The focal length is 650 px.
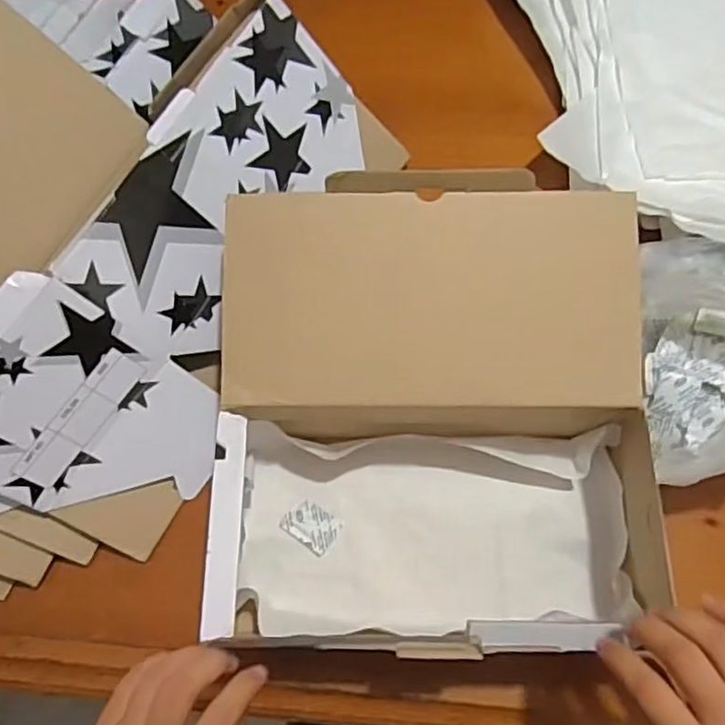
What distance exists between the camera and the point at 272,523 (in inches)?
19.47

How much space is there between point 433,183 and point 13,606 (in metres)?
0.433

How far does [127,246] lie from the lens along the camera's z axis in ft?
1.481

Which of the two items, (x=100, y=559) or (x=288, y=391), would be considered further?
(x=100, y=559)

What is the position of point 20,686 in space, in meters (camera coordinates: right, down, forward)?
(-0.245, 0.233, 0.471)

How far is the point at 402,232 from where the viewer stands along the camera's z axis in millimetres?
440

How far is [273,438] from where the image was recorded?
0.512 metres

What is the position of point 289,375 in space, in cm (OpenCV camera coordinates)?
(-5.0, 0.9, 43.7)

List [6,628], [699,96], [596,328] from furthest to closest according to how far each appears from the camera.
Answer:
[699,96], [6,628], [596,328]

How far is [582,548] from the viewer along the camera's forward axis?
0.486m

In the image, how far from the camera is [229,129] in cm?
48.5

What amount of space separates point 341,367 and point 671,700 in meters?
0.264

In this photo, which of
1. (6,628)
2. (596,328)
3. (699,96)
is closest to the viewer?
(596,328)

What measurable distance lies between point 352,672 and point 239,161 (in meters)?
0.388

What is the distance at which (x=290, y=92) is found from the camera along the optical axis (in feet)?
1.685

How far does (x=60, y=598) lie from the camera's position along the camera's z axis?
483mm

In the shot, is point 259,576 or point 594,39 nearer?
point 259,576

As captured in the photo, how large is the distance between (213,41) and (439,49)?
264 millimetres

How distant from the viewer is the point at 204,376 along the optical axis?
1.665 feet

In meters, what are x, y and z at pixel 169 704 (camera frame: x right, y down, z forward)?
(-0.094, 0.167, 0.320)

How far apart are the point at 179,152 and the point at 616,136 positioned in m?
0.374

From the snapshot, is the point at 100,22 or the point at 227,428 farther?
the point at 100,22

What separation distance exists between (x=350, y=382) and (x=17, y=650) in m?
0.307
